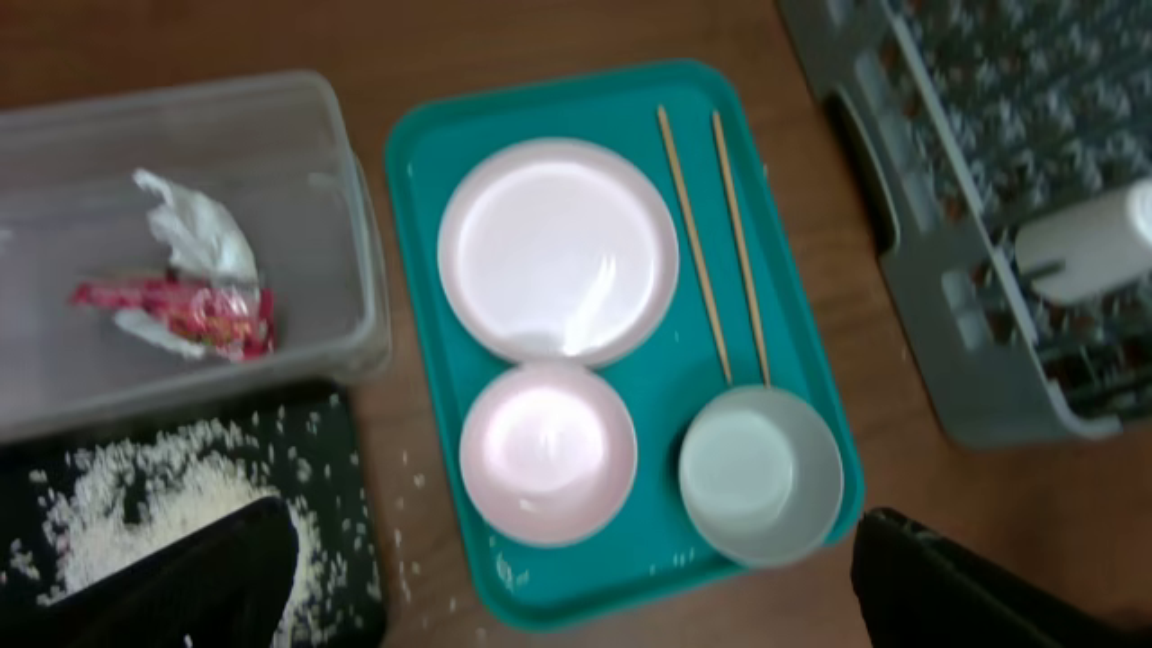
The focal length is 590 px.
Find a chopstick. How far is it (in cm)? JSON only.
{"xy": [661, 114], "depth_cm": 50.1}
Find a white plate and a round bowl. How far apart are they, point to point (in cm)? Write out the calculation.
White plate: pixel (558, 231), depth ≈ 47.1 cm
Round bowl: pixel (549, 434), depth ≈ 43.0 cm
Difference across the image ≈ 15.6 cm
Depth difference = 47.1 − 43.0 = 4.1 cm
Distance = √(difference across the image² + depth difference²) = √(15.6² + 4.1²) = 16.1 cm
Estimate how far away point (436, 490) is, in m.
0.428
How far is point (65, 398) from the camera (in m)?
0.410
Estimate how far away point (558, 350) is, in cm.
44.9
